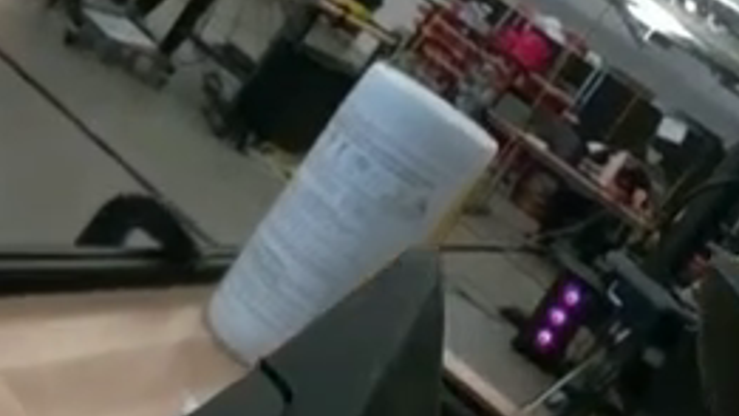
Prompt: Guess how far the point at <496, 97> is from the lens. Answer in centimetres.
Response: 518.6cm.

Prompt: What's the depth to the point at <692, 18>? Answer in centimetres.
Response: 514.2cm.

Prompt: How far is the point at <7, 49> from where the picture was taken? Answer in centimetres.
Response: 406.2cm.

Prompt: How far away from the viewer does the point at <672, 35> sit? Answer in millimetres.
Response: 5153mm.

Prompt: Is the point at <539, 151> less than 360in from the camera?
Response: Yes.

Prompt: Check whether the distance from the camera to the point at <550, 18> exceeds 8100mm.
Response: No.

